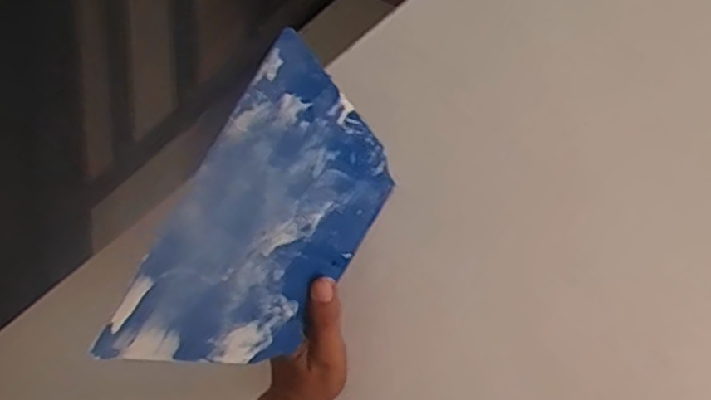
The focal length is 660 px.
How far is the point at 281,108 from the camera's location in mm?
401

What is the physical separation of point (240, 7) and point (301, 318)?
669mm

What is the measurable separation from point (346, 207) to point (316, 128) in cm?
6.6

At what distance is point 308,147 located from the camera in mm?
423

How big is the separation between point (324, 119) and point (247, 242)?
0.092 meters

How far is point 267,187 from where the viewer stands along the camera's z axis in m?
0.412

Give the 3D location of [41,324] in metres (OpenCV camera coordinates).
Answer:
(-0.341, 0.135, 0.718)

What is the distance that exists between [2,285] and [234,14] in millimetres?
601

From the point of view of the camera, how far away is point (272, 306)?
452mm

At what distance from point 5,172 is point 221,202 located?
2.118 feet

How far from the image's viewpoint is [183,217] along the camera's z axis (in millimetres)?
379

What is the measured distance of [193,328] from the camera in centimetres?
41.6

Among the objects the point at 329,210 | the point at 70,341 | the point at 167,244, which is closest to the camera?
the point at 167,244

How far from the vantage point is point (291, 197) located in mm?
428

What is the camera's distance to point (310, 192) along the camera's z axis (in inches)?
17.17

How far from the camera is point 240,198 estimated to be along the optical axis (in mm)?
402

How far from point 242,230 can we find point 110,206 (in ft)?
1.352

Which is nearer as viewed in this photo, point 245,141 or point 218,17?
point 245,141

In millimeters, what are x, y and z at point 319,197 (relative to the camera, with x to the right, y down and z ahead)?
(-24, -1, 443)

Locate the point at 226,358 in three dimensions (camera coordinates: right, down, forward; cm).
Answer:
(-8.6, 10.6, 44.3)

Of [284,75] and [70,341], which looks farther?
[70,341]

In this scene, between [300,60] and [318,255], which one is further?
[318,255]

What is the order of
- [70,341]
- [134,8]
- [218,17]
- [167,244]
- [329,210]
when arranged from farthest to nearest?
[218,17]
[134,8]
[70,341]
[329,210]
[167,244]
